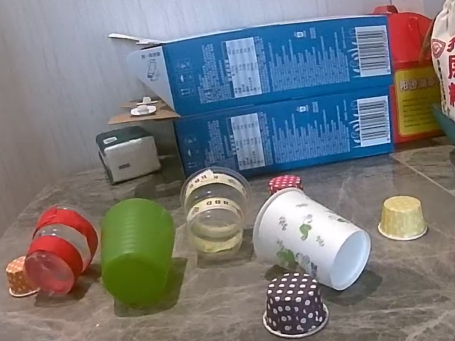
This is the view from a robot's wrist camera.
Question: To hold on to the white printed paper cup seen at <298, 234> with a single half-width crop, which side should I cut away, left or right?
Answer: left

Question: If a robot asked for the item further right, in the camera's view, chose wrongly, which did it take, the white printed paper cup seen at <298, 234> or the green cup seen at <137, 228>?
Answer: the green cup

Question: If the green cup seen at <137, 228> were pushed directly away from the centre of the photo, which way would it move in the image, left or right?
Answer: left

